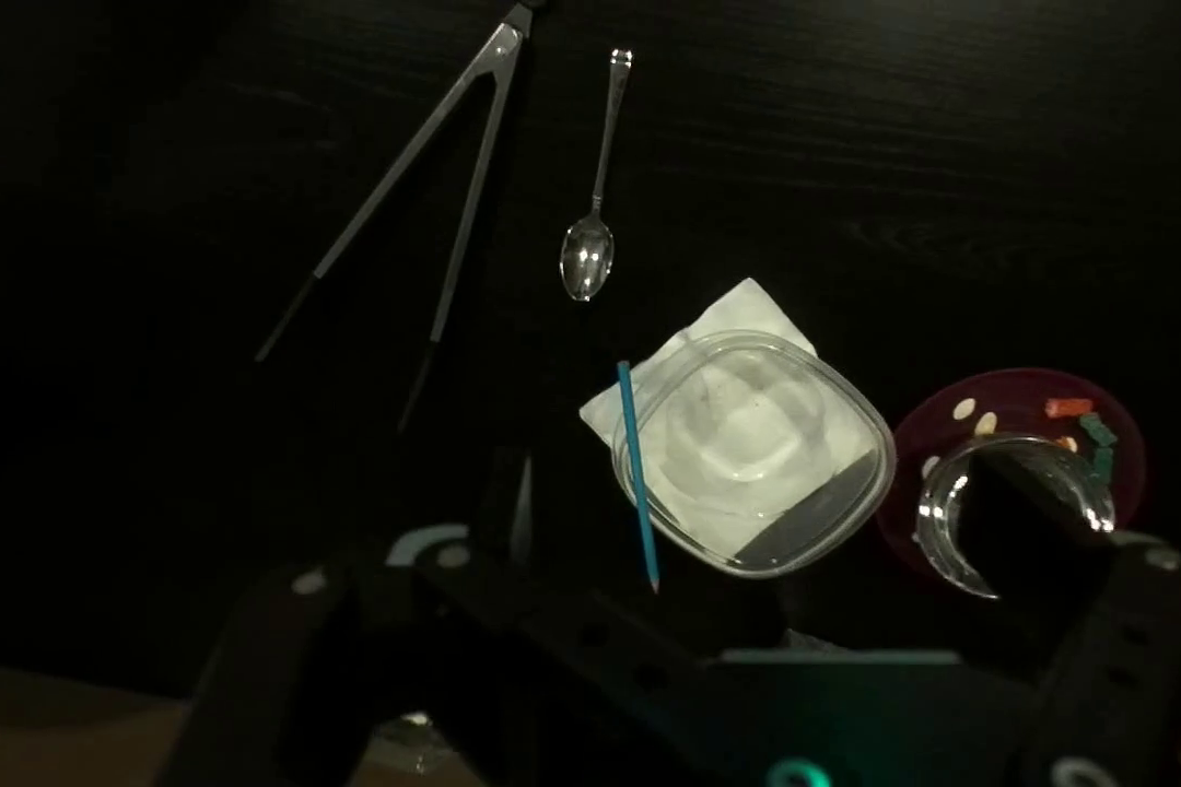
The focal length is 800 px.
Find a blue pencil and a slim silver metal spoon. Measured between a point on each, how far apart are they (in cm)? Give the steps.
Blue pencil: pixel (638, 477), depth ≈ 51.3 cm
Slim silver metal spoon: pixel (597, 203), depth ≈ 54.1 cm
Difference in the image plane ≈ 18.4 cm
Depth difference = 54.1 - 51.3 = 2.8 cm
Straight-line distance = √(difference in the image plane² + depth difference²) = √(18.4² + 2.8²) = 18.6 cm
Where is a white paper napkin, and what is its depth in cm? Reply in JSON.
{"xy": [740, 306], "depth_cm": 55.8}
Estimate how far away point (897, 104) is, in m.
0.500
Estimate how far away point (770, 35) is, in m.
0.493
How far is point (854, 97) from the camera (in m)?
0.501
